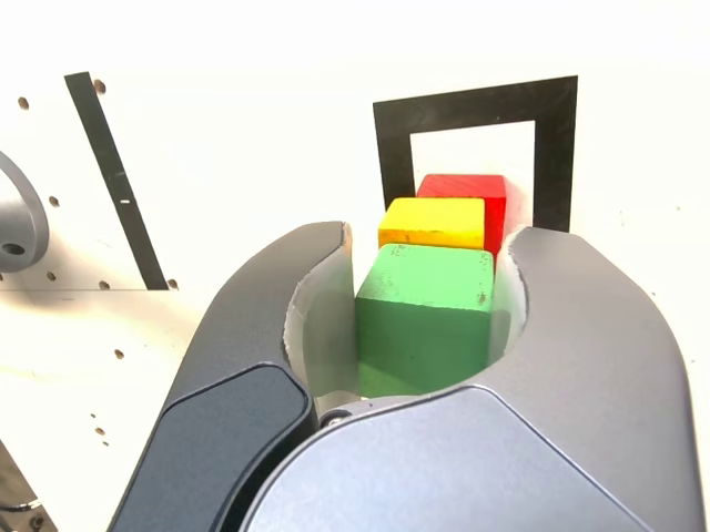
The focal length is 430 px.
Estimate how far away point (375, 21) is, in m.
0.209
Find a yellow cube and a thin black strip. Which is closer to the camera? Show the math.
Yellow cube: pixel (445, 222), depth ≈ 16.8 cm
Thin black strip: pixel (80, 85), depth ≈ 26.5 cm
Comparison: 16.8 < 26.5
Closer: yellow cube
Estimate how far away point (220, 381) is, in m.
0.073
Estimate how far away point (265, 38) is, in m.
0.225
